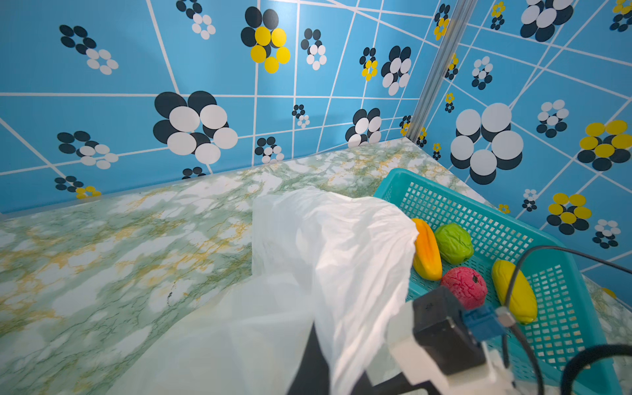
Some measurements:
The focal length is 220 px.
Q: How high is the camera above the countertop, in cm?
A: 38.4 cm
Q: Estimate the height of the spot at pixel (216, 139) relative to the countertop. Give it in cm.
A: 6.9 cm
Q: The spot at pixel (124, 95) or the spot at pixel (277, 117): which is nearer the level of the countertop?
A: the spot at pixel (277, 117)
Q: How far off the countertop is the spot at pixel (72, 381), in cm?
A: 0.0 cm
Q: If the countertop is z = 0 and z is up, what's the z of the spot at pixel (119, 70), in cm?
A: 21.5 cm
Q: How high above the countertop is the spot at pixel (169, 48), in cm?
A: 25.0 cm
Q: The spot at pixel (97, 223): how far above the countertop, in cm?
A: 0.0 cm
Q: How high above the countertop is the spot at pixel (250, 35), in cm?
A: 27.6 cm
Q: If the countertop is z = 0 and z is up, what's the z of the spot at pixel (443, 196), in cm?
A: 9.0 cm
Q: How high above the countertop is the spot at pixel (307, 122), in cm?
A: 8.5 cm
